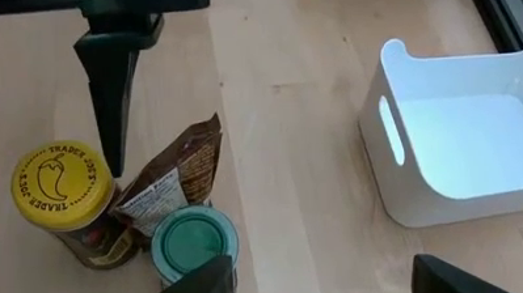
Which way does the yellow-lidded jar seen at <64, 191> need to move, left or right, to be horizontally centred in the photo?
Right
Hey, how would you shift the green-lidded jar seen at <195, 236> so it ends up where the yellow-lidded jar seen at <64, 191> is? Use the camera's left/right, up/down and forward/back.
6.7 cm to the left / 2.3 cm up / 0.2 cm back
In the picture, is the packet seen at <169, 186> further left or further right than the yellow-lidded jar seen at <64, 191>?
Right
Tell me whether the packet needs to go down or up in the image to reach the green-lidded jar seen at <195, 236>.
Down
